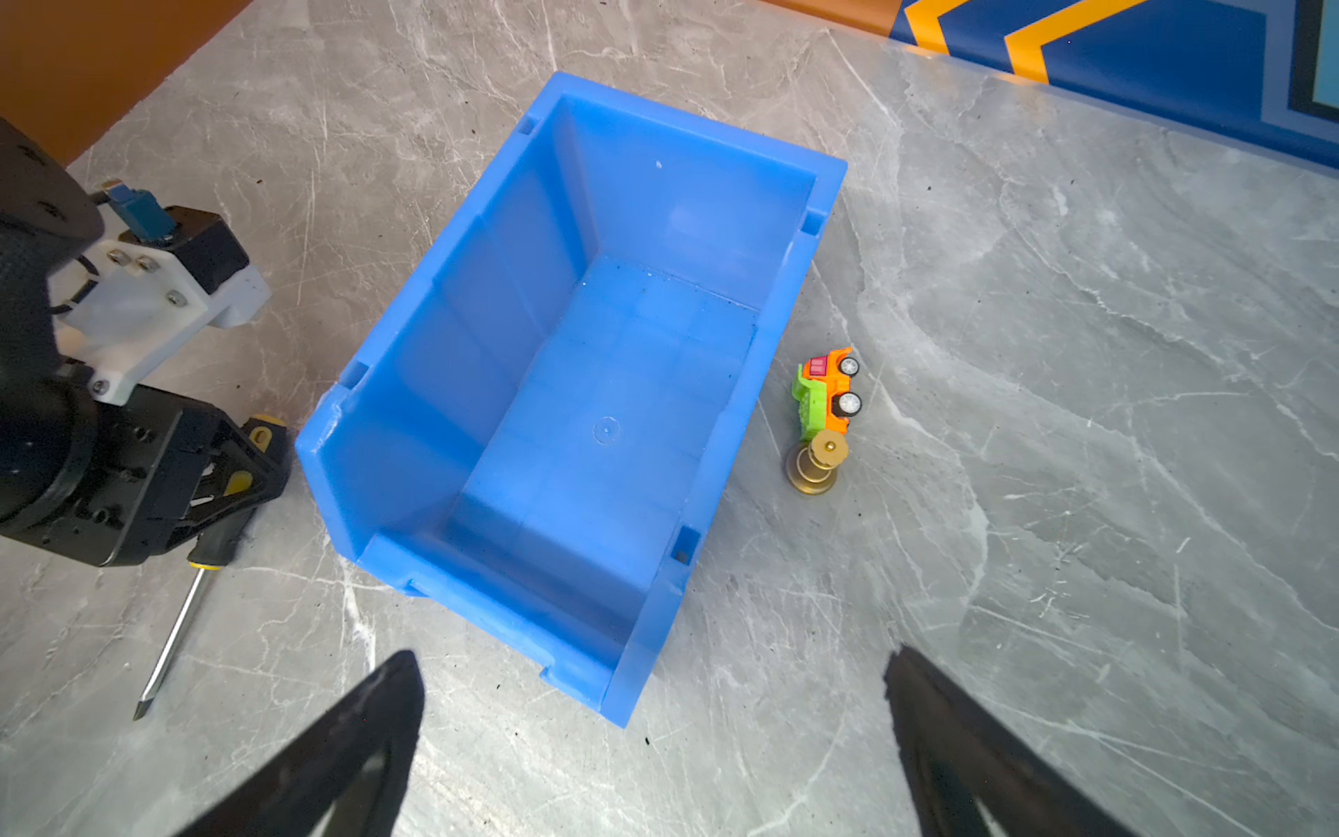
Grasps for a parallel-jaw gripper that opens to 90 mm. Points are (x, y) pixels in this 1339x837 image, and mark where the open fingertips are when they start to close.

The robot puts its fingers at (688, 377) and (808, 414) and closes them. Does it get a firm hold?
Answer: Yes

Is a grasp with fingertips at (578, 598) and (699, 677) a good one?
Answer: No

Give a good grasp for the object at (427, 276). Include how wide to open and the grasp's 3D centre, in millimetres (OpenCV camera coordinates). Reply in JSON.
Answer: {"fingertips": [[700, 352], [808, 400]], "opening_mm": 52, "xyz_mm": [44, -12, 211]}

